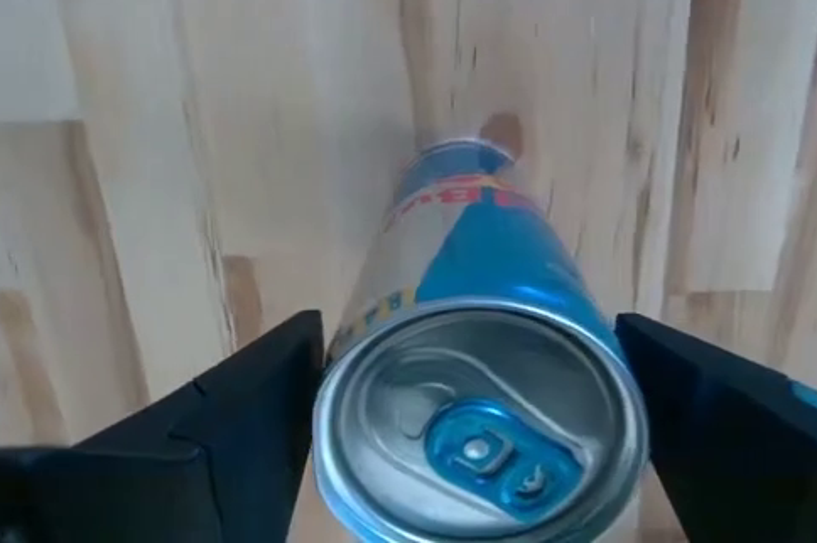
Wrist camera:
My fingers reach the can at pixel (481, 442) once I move 0.3 cm to the left, 0.3 cm down and 2.8 cm back.
